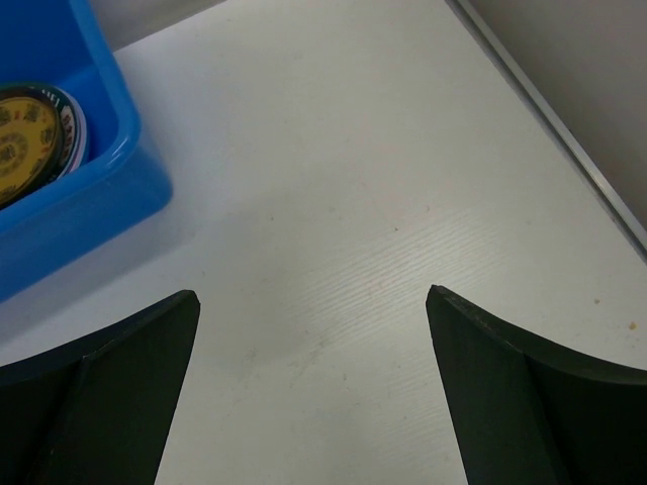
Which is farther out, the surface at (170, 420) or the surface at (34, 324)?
the surface at (34, 324)
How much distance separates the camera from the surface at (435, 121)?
41.8 cm
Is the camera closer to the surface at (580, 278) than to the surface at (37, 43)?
yes
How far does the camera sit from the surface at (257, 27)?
50.2 cm
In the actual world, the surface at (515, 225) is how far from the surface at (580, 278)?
7.0 cm
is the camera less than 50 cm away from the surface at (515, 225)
yes
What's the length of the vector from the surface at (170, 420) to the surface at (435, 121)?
38.4 cm
